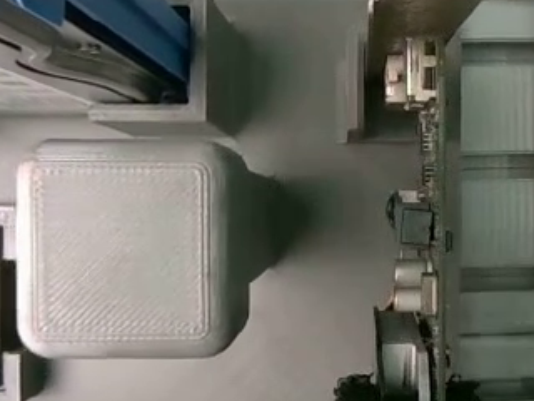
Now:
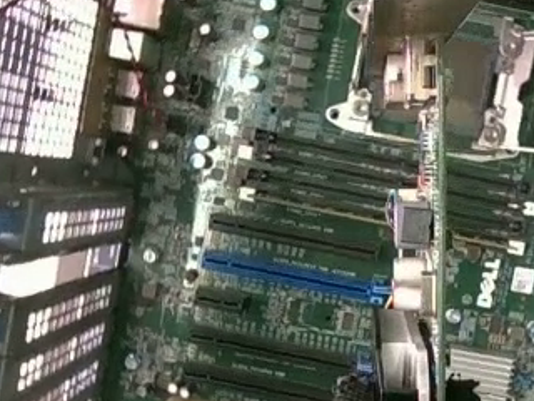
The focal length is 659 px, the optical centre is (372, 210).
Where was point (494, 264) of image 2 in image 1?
out of view
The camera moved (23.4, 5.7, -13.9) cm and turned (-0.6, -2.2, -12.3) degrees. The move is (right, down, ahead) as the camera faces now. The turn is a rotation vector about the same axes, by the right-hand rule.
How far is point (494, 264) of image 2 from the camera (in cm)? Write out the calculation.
In image 1: out of view, so can't triangulate
Depth by eye ≈ 34.9 cm
